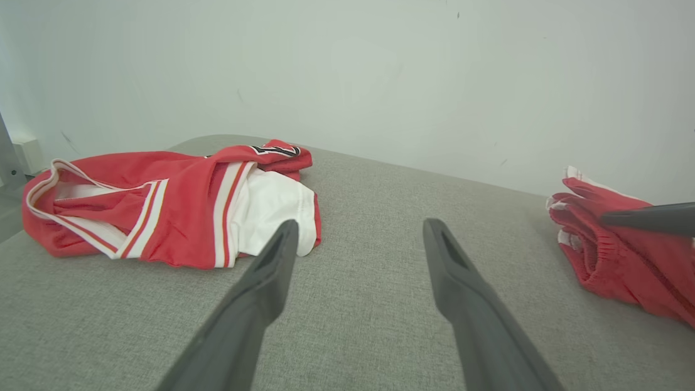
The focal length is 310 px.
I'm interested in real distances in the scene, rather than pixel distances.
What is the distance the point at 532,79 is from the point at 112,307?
70.8cm

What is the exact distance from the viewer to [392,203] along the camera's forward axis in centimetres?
36.4

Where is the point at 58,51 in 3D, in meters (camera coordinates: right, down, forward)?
(-0.636, -0.319, 0.674)

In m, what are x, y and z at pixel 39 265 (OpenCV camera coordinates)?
(-0.250, 0.056, 0.237)

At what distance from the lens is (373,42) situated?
0.592 m

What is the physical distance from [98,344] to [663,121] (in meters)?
0.919

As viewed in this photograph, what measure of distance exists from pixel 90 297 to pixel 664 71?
35.54 inches

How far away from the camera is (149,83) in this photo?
0.679m

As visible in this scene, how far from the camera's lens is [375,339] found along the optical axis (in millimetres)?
212

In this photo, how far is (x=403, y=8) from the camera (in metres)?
0.565

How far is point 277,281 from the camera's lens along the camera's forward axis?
8.2 cm

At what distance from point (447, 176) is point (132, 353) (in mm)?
439

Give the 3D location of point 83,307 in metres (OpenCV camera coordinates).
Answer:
(-0.188, 0.080, 0.207)

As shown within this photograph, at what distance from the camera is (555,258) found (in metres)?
0.314

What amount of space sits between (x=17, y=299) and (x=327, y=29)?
58.3 cm

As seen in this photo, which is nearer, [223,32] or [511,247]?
[511,247]

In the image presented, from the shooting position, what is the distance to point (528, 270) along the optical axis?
290 mm

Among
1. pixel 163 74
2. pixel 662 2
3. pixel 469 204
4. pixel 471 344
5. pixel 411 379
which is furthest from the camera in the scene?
pixel 163 74

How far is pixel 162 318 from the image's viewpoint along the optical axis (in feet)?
0.679

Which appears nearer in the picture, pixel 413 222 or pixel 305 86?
pixel 413 222

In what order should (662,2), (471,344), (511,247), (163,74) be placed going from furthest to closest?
(163,74) → (662,2) → (511,247) → (471,344)

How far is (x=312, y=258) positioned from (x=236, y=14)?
0.555m
